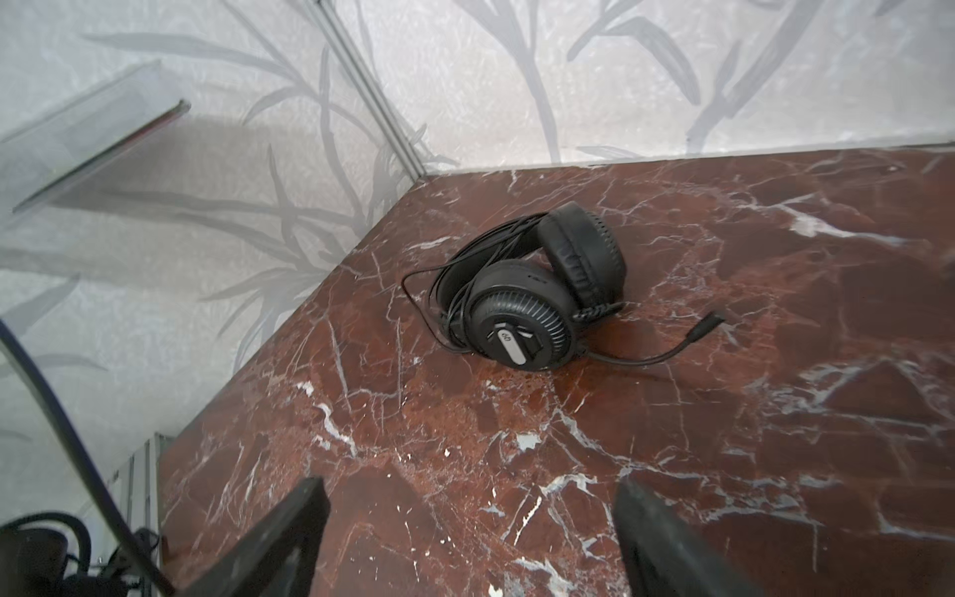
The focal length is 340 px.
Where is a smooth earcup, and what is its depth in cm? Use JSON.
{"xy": [578, 243], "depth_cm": 26.9}
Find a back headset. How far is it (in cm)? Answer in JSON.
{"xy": [519, 312], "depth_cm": 26.1}
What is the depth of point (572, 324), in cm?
26.2
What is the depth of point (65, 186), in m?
0.420
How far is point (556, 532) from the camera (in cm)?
23.6
